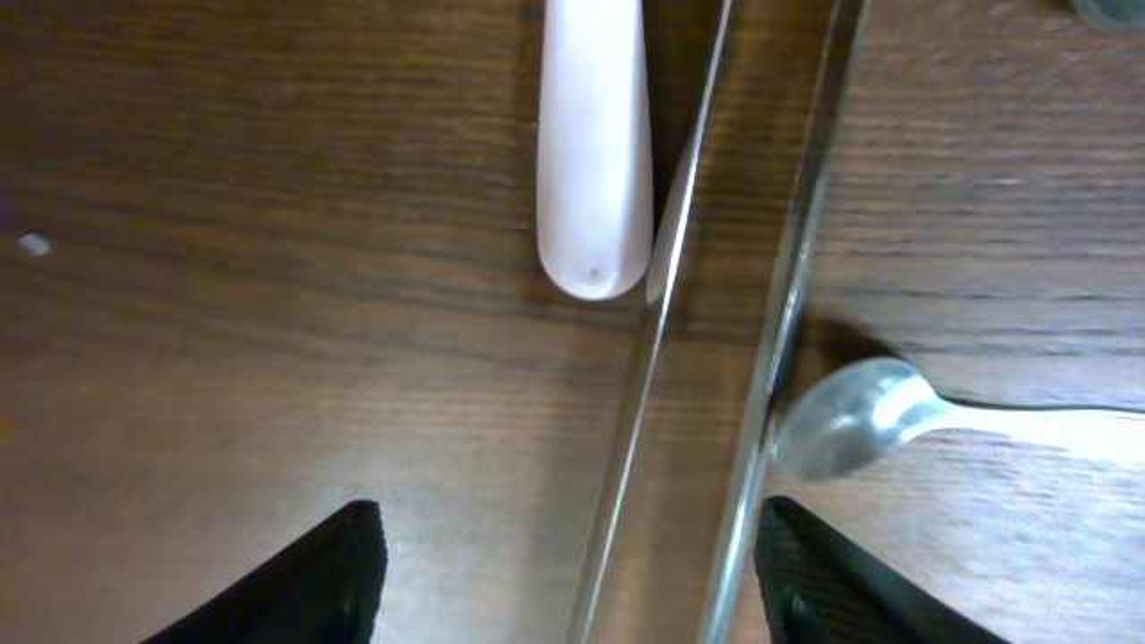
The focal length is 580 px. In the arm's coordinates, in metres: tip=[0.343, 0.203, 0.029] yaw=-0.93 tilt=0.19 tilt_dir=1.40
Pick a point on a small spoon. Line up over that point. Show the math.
Small spoon: at (872, 408)
Going straight down, the gripper lands at: (594, 415)
Gap right in the image: about 0.054 m
Gap up in the image: about 0.014 m
Image right, in the arm's axes = (cos(yaw), sin(yaw)) = (cos(-0.93), sin(-0.93)) = (0.598, -0.802)
Image up, in the arm's axes = (-sin(yaw), cos(yaw)) = (0.802, 0.598)
Move = gap right * image right + gap up * image up = 0.054 * (0.598, -0.802) + 0.014 * (0.802, 0.598) = (0.044, -0.035) m
Goal = tip + move = (0.343, 0.203) + (0.044, -0.035) = (0.387, 0.168) m
Length of the move = sqrt(0.044^2 + (-0.035)^2) = 0.056 m
Lined up already (within 0.02 m)? 0.056 >= 0.02, so no
